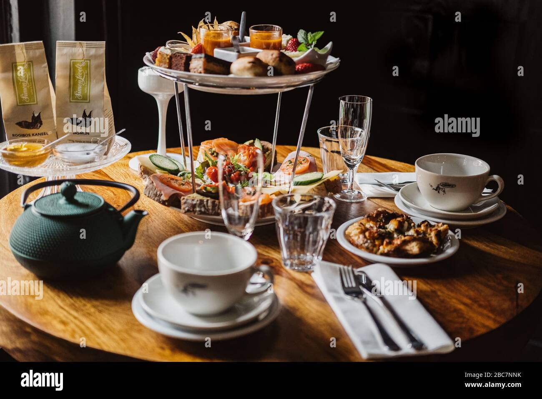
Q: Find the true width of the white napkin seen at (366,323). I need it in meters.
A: about 0.094 m
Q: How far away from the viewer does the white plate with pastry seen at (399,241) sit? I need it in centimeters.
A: about 111.5 cm
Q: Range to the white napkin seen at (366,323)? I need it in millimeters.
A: about 965 mm
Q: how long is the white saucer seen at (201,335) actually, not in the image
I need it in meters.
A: about 0.147 m
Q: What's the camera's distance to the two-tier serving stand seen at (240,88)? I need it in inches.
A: about 44.6 in
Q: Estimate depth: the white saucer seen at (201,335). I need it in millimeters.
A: about 939 mm
